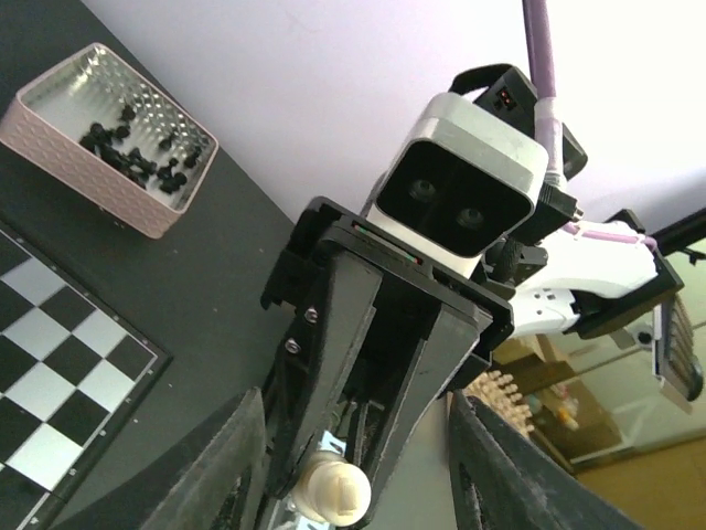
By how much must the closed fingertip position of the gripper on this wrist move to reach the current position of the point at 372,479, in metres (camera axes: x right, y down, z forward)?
(0.004, 0.028, 0.029)

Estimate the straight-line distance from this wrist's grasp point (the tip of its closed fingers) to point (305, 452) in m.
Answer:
0.036

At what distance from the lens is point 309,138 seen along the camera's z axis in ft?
2.239

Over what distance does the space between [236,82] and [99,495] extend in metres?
0.566

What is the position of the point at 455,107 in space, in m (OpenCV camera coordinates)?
(0.030, -0.049, 0.131)

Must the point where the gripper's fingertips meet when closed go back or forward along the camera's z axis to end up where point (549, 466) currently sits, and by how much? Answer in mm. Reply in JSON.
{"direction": "back", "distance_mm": 35}

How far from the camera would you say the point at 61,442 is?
0.297 metres

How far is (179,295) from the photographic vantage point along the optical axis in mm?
458

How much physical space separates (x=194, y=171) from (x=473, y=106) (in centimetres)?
47.8

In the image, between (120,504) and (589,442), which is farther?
(589,442)

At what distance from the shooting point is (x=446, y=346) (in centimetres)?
15.3

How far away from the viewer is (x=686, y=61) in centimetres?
54.3

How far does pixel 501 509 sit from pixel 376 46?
638 millimetres

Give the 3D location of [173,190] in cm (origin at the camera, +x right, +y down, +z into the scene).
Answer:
(-21.7, -9.3, 51.5)

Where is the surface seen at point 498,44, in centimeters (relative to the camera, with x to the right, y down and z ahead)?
(19.2, -29.9, 57.3)

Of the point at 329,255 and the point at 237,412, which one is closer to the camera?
the point at 237,412

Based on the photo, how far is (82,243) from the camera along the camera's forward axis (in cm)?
40.2

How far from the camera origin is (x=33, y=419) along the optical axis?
0.958 ft

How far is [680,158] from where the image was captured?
604 mm

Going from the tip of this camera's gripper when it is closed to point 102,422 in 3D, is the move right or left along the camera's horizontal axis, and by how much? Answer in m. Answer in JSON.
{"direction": "left", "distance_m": 0.192}

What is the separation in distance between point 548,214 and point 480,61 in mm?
534

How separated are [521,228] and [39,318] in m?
0.351

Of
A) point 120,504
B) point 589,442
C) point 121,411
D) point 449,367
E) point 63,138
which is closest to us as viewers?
point 120,504

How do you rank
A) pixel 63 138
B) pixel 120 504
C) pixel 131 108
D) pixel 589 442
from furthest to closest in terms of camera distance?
1. pixel 589 442
2. pixel 131 108
3. pixel 63 138
4. pixel 120 504

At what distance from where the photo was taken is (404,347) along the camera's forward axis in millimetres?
183

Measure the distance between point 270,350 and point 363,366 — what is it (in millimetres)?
349

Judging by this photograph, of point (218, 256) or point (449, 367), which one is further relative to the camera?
point (218, 256)
